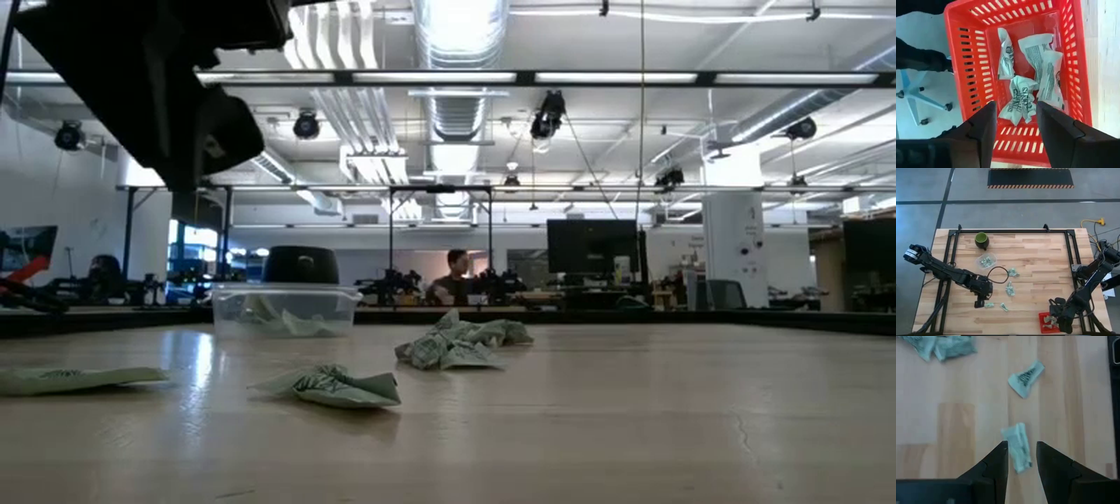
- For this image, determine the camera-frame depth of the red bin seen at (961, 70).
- approximately 14.8cm
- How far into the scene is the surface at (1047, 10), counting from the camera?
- approximately 15.3cm
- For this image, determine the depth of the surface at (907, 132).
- approximately 152.4cm
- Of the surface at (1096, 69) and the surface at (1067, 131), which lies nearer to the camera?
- the surface at (1067, 131)
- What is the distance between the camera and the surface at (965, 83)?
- approximately 15.2cm
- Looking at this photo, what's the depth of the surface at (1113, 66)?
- approximately 14.6cm
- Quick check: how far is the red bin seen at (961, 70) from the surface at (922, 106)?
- approximately 145.2cm
